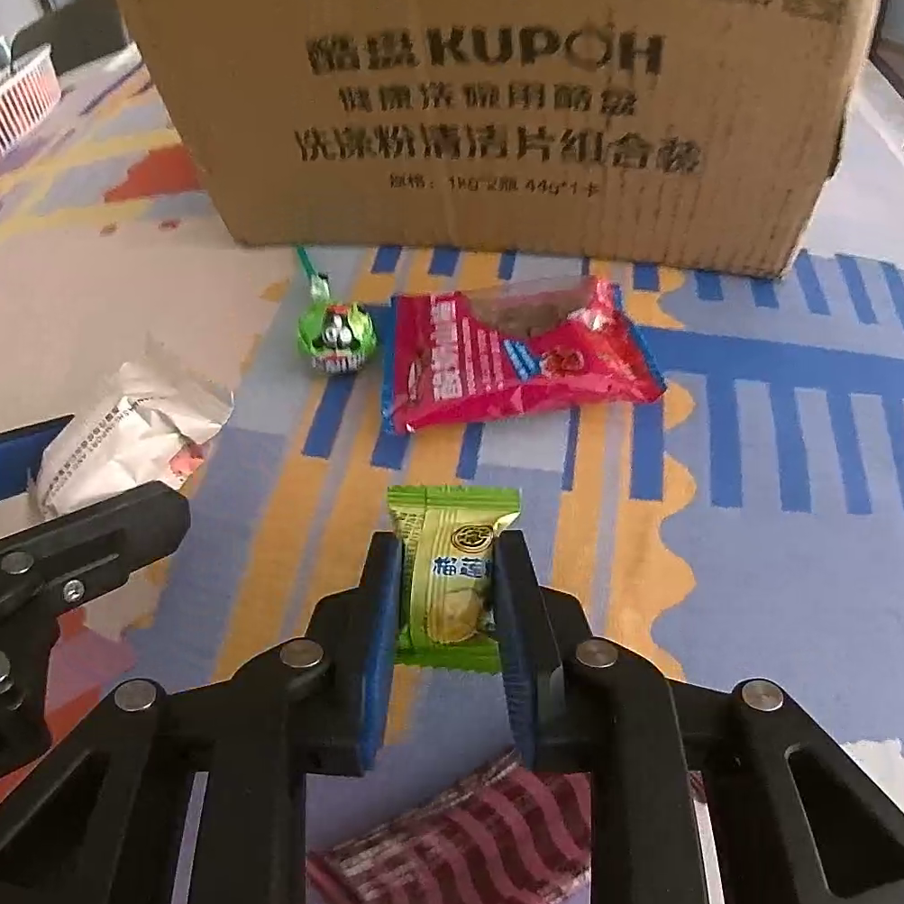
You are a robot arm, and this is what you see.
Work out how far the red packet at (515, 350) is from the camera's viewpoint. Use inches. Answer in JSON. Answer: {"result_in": 6.3}
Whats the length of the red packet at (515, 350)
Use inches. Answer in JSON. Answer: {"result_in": 3.1}
